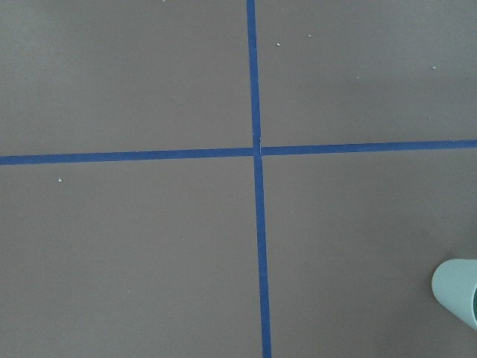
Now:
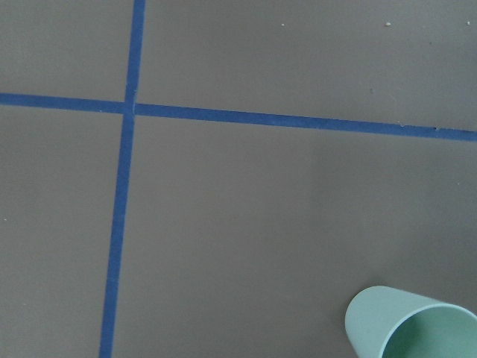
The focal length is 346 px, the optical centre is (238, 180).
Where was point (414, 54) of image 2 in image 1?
[455, 87]
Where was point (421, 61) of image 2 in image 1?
[461, 92]
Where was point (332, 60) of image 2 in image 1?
[397, 99]
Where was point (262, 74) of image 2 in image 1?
[348, 115]
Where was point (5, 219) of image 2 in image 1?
[182, 240]
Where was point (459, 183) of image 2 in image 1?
out of view
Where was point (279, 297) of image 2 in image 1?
[380, 275]
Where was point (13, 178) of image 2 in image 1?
[184, 211]
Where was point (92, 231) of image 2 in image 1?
[243, 242]
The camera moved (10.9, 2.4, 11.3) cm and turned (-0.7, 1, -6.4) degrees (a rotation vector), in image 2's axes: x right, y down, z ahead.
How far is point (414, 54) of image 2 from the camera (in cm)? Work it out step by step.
Same point in image 1: (455, 87)
Lens distortion: small
Corrected for the turn = (455, 87) rotated by (0.7, -1, 6.4) degrees = (456, 108)
Parallax in y = 108 - 54 = 54 px
Pixels from centre = 108 - 180 = -72 px
Depth = (focal length * move down - pixels from centre * move ahead) / parallax = (346 * 2.4 - (-72) * 11.3) / 54 = (830.4 - (-813.6)) / 54 = 1644 / 54 = 30.4 cm
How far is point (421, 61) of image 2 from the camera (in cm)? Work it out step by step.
Same point in image 1: (461, 92)
Lens distortion: small
Corrected for the turn = (461, 92) rotated by (0.7, -1, 6.4) degrees = (462, 113)
Parallax in y = 113 - 61 = 52 px
Pixels from centre = 113 - 180 = -67 px
Depth = (focal length * move down - pixels from centre * move ahead) / parallax = (346 * 2.4 - (-67) * 11.3) / 52 = (830.4 - (-757.1)) / 52 = 1587.5 / 52 = 30.5 cm
